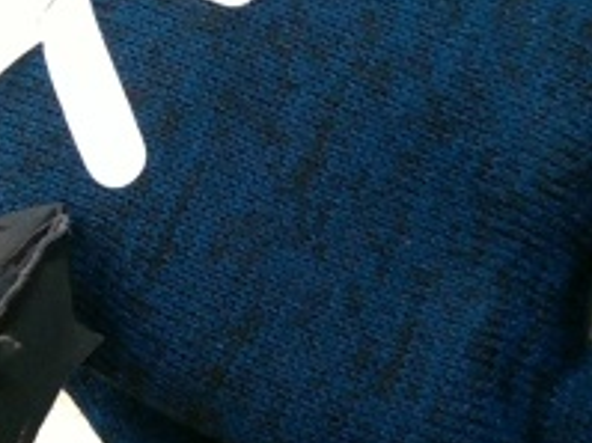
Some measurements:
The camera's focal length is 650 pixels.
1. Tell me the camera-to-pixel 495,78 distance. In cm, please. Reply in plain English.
Maybe 10.2 cm.
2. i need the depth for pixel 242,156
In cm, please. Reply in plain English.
About 10.4 cm.
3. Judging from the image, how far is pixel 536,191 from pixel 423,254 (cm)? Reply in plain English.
The distance is about 2.0 cm.
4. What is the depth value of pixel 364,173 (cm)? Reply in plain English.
It's about 10.3 cm away.
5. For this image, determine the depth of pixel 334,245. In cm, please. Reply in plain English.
About 10.2 cm from the camera.
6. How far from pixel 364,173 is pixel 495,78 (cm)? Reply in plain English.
Looks like 2.5 cm.
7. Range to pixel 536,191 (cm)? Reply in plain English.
10.0 cm, roughly.
